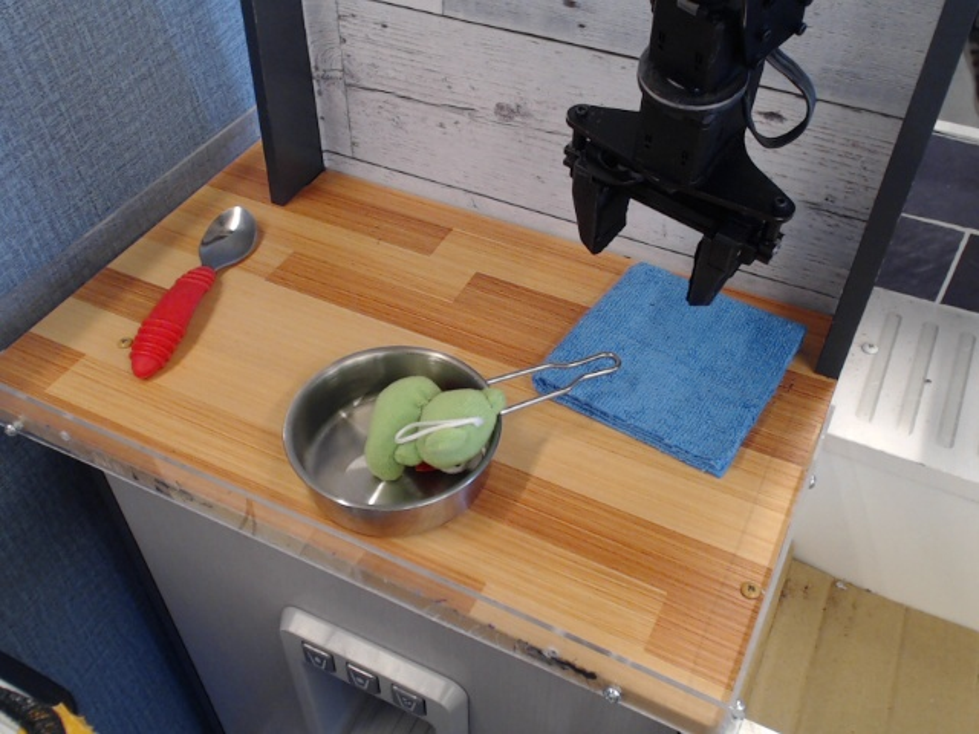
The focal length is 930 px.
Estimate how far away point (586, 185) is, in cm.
40.1
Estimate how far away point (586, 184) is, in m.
0.401
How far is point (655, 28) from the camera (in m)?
0.325
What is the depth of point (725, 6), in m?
0.304
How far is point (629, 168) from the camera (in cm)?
39.9
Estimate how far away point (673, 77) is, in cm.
33.3
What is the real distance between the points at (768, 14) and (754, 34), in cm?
0.7
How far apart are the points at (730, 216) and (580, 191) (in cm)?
6.8
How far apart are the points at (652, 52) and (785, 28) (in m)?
0.046
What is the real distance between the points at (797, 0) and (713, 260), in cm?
10.5
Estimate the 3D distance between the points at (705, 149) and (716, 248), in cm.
4.2
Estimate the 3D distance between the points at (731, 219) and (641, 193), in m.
0.043
